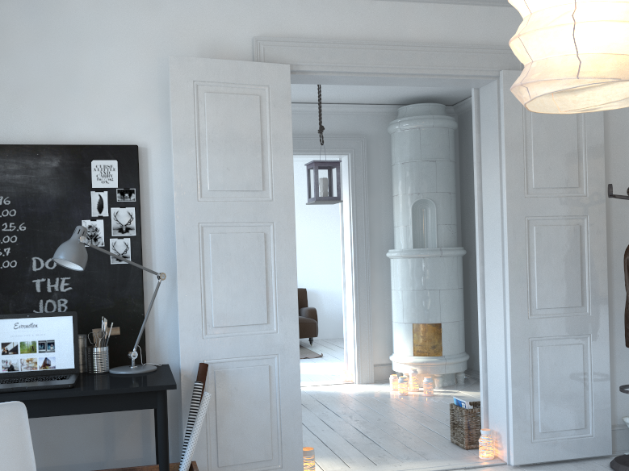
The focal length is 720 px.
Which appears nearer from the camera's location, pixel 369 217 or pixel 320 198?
pixel 320 198

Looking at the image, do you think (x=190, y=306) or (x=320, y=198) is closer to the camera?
(x=190, y=306)

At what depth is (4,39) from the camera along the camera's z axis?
367 cm

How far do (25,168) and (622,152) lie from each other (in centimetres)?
352

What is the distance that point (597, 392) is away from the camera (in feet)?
14.3

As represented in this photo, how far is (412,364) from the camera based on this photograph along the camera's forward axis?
6.82m

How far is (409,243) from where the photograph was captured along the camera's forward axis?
22.7 ft

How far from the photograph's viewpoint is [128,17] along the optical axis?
383 centimetres

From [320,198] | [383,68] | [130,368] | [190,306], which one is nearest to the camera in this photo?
[130,368]

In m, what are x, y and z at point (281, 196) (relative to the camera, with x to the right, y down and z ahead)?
(-0.18, -0.21, 3.91)

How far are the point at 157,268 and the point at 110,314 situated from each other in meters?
0.34

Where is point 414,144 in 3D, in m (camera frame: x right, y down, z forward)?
(0.95, -0.86, 6.92)

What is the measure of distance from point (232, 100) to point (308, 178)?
1.85 m

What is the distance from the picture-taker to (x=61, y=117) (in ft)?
12.2

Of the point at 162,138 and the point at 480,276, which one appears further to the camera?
the point at 480,276

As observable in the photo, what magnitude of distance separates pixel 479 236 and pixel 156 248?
6.71 feet

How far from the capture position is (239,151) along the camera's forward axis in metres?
3.82

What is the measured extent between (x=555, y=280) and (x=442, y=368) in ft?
8.71

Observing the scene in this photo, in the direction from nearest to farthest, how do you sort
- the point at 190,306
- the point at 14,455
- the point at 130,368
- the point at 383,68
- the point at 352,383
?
1. the point at 14,455
2. the point at 130,368
3. the point at 190,306
4. the point at 383,68
5. the point at 352,383

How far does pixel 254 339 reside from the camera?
3809 mm

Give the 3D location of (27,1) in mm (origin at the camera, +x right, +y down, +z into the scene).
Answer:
(-1471, -1201, 3701)

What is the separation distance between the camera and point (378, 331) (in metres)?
7.30

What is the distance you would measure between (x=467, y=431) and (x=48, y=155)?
3.13 m
